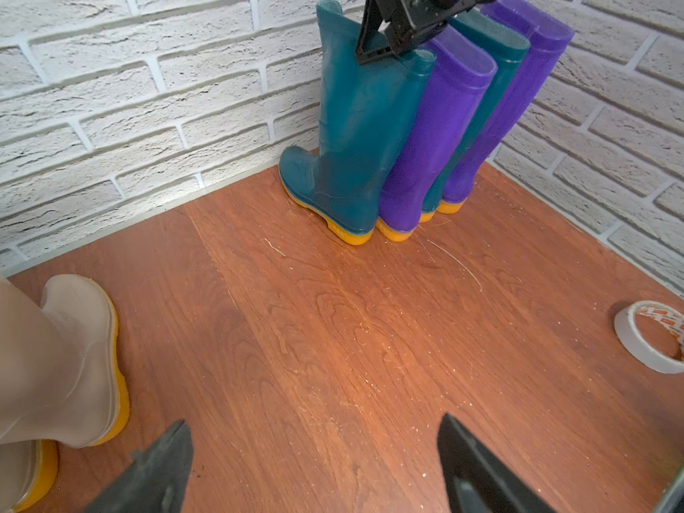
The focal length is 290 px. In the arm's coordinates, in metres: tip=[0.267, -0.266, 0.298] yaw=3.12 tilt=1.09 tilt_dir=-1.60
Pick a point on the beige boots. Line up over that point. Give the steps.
Beige boots: pixel (76, 355)
Where the gripper would land: (313, 468)
Gap right in the picture ~ -0.260 m
Gap up in the picture ~ 0.093 m
Picture right, in the arm's axes = (cos(yaw), sin(yaw)) = (cos(3.12), sin(3.12)) = (-1.000, 0.022)
Picture up, in the arm's axes = (-sin(yaw), cos(yaw)) = (-0.022, -1.000)
Move = gap right * picture right + gap up * picture up = -0.260 * (-1.000, 0.022) + 0.093 * (-0.022, -1.000) = (0.258, -0.099) m
Goal = tip + move = (0.267, -0.266) + (0.258, -0.099) = (0.525, -0.365) m
Distance to move = sqrt(0.258**2 + (-0.099)**2) = 0.276 m
Lined up before moving (within 0.02 m)? 0.276 >= 0.02, so no
